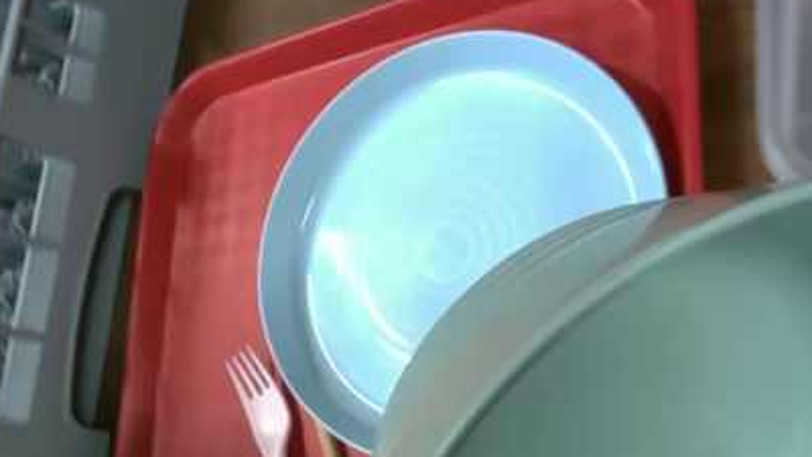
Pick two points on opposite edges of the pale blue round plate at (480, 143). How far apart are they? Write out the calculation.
Real size: about 18.4 cm
Edge pixels: (270, 345), (594, 65)
Apparent size = sqrt((594 - 270)^2 + (345 - 65)^2) = 428 px
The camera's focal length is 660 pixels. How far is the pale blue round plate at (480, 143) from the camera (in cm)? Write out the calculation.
Depth = focal length * real size / apparent size = 660 * 18.4 / 428 = 28.4 cm
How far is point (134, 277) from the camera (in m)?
0.387
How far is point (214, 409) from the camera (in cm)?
35.6
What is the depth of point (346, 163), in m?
0.324
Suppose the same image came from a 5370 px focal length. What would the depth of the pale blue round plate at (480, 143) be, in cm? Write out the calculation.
Depth = focal length * real size / apparent size = 5370 * 18.4 / 428 = 230.9 cm
